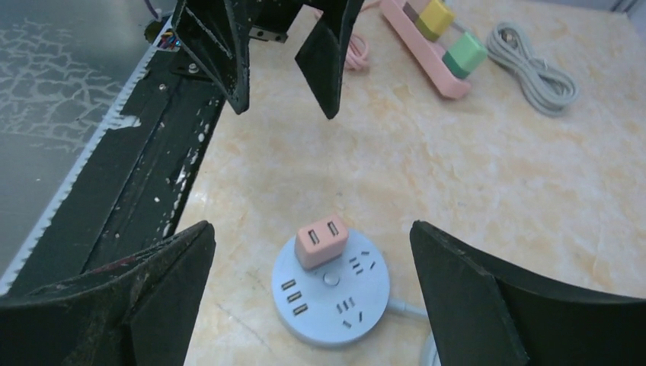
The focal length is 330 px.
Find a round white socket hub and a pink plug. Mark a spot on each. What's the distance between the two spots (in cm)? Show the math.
Round white socket hub: pixel (330, 299), depth ≈ 28.8 cm
Pink plug: pixel (321, 236), depth ≈ 27.0 cm
Difference across the image ≈ 5.8 cm
Depth difference = 28.8 - 27.0 = 1.8 cm
Straight-line distance = √(difference across the image² + depth difference²) = √(5.8² + 1.8²) = 6.1 cm
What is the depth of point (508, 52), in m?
0.51
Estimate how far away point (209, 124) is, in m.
0.42
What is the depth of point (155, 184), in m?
0.36
